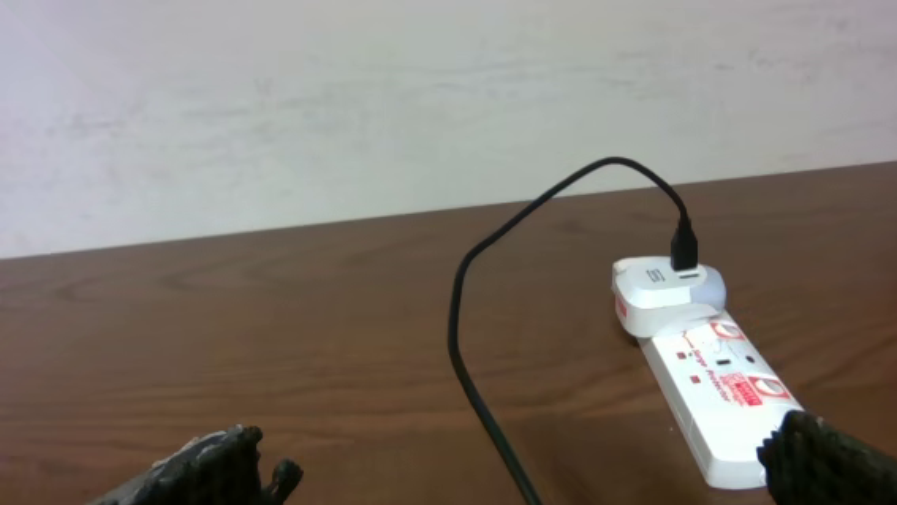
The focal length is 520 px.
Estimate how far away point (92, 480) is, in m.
0.32
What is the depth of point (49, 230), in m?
0.60
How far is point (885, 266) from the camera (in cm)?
43.5
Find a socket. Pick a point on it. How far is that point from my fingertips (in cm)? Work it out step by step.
Where the fingertips would meet: pixel (500, 471), depth ≈ 9.5 cm
Socket: pixel (714, 388), depth ≈ 29.9 cm
Forward = object depth - fingertip depth = 29.9 - 9.5 = 20.4 cm
Right of the fingertips ≈ 12.5 cm
Down from the fingertips ≈ 2.7 cm
Distance = √(forward² + right² + down²) = √(20.4² + 12.5² + 2.7²) = 24.1 cm
